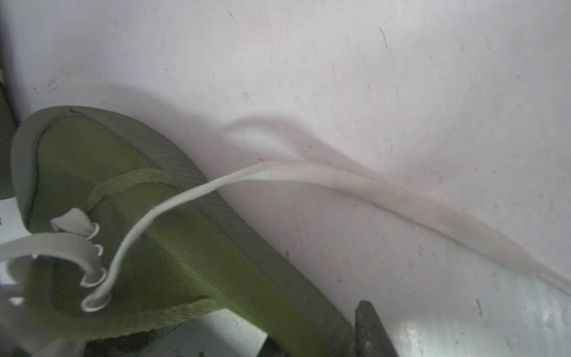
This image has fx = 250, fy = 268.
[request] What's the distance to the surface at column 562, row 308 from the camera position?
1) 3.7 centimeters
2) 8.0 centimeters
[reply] 2)
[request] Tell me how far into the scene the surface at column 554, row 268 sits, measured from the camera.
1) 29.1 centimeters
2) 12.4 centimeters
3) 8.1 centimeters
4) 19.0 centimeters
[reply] 3)
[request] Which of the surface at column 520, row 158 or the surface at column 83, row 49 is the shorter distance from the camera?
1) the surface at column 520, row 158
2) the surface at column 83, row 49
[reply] 1)
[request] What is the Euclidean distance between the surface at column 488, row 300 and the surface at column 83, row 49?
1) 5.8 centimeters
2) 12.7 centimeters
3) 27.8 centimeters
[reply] 3)
